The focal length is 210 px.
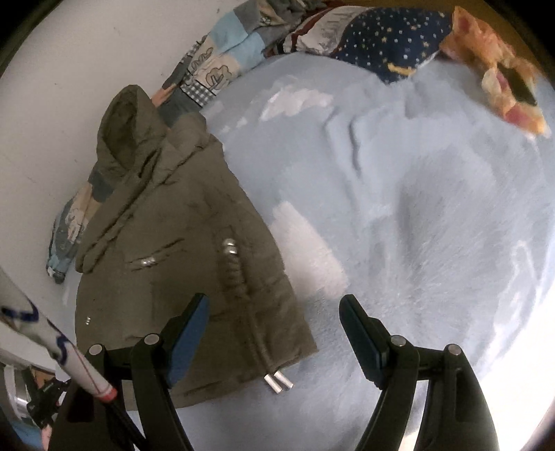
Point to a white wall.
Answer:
(69, 69)

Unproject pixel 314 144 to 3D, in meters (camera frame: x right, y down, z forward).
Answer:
(0.050, -0.113, 0.236)

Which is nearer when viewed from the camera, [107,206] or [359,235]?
[359,235]

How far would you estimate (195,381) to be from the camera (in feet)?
0.448

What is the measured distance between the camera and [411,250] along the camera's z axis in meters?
0.140

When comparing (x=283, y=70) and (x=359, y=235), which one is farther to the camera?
(x=283, y=70)

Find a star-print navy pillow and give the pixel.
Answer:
[388, 38]

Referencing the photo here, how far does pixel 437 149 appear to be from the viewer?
0.159 meters

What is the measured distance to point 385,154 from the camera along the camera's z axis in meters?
0.187

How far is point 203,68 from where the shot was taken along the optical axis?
0.515 metres

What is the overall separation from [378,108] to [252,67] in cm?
57.2

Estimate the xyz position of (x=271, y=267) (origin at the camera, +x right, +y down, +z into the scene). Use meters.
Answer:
(-0.001, 0.022, 0.161)

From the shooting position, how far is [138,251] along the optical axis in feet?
0.843

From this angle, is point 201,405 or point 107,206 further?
point 107,206

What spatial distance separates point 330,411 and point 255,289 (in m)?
0.113

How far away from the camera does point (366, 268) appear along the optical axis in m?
0.151

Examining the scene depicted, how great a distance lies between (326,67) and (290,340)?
523 millimetres

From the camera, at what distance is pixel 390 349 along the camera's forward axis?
0.065 m

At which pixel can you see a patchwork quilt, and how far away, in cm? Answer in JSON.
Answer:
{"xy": [215, 59], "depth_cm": 49.7}

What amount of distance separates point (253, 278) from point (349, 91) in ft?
1.078
